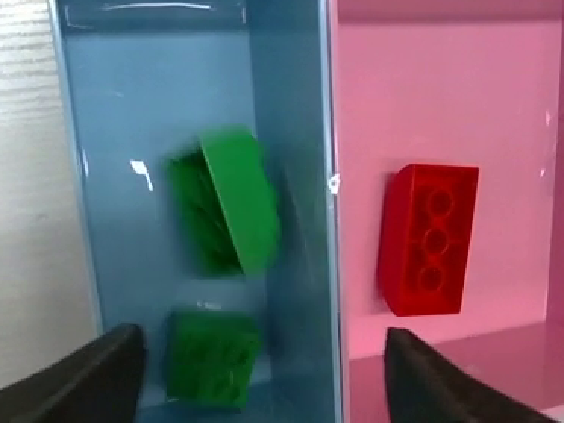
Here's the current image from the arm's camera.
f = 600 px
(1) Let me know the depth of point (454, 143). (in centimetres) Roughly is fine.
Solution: Somewhere near 27 cm.
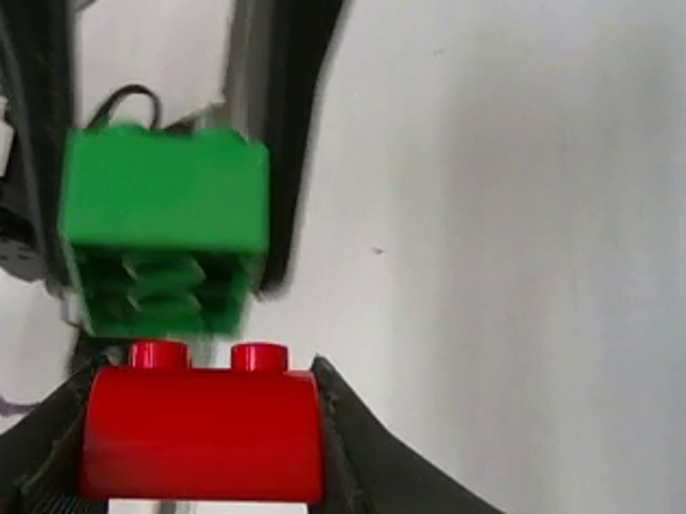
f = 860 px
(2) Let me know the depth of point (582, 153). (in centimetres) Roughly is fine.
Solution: Somewhere near 40 cm.
